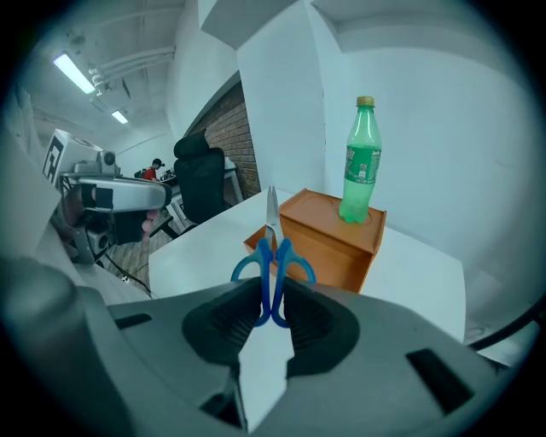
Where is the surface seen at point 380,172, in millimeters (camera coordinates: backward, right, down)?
(-313, 333, -134)

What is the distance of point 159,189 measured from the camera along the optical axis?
4.10 inches

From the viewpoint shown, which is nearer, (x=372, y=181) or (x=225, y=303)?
(x=225, y=303)

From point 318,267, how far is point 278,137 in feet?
1.595

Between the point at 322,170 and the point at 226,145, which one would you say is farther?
the point at 226,145

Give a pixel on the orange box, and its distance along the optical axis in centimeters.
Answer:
(333,235), 24.3 centimeters

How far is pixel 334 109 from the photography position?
29.5cm

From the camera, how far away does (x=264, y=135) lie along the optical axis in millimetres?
524

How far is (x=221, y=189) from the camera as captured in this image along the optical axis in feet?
2.733

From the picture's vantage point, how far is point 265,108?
17.18 inches

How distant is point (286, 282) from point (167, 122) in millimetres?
5467

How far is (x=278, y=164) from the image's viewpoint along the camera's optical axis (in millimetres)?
548

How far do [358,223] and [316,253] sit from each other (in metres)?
0.116

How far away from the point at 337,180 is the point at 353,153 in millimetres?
242

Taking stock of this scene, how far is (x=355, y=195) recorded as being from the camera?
222mm

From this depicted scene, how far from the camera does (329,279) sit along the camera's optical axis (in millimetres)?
229

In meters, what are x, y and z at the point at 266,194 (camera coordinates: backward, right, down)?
(-0.588, -0.025, -0.104)

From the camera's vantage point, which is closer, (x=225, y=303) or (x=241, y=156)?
(x=225, y=303)
